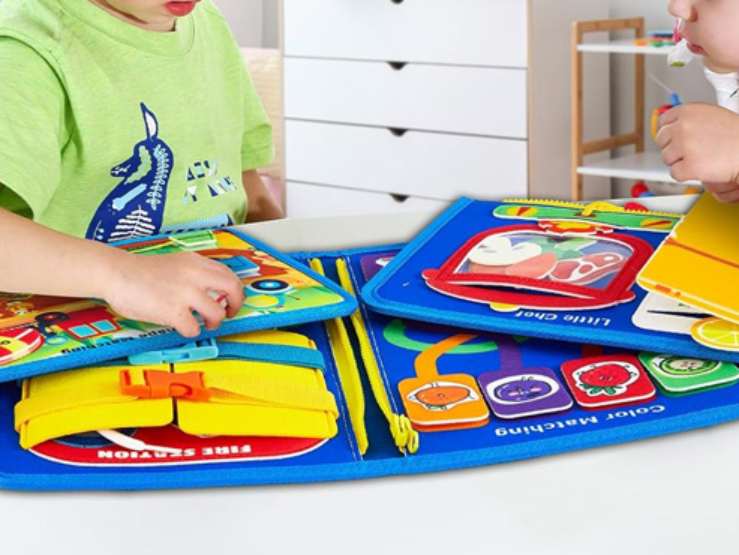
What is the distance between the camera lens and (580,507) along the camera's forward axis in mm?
426

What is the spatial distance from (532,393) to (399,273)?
164 millimetres

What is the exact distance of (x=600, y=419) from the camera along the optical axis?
494mm

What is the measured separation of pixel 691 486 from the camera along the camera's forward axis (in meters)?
0.44

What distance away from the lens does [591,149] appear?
2564 millimetres

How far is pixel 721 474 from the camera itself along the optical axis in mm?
454

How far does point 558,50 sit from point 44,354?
6.98ft

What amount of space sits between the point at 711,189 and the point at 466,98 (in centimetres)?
189

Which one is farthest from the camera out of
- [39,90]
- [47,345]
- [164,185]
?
[164,185]

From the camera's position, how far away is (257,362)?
1.74ft

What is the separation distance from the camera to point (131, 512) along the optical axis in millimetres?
420

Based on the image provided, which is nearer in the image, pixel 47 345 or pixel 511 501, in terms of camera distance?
pixel 511 501

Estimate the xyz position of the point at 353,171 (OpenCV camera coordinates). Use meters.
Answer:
(-0.04, -0.26, 2.79)

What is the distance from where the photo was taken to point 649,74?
8.83 ft

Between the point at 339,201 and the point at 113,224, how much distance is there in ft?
6.56

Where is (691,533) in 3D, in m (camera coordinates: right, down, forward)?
(0.11, 0.09, 0.41)

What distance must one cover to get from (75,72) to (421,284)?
1.04 ft

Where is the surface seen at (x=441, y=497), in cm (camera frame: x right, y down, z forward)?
(3, 8, 44)

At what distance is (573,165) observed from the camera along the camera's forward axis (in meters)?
2.45

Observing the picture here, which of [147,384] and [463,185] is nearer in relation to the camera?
[147,384]

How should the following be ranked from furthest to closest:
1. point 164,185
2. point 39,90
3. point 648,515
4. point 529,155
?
point 529,155 → point 164,185 → point 39,90 → point 648,515

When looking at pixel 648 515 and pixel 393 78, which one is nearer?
pixel 648 515

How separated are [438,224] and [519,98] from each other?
5.82 feet
